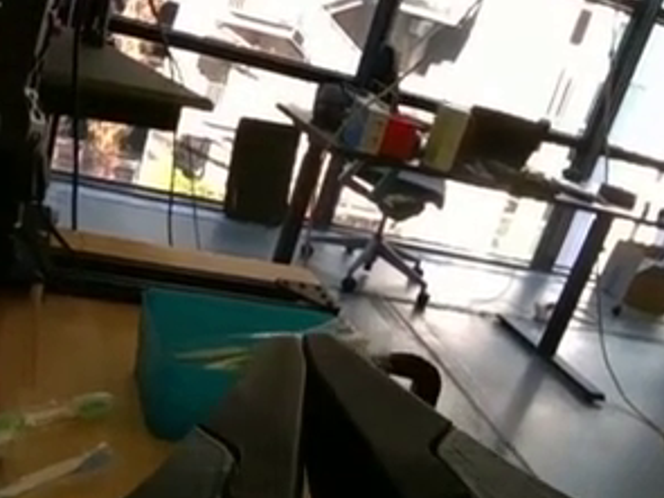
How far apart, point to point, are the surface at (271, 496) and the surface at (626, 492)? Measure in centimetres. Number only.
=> 270.1
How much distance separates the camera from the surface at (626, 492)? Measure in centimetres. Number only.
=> 247.8
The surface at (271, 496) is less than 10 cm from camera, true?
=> Yes
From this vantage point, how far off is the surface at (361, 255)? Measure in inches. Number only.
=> 145.6
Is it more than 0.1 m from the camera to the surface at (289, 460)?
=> No
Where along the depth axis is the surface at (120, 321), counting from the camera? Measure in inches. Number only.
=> 26.7
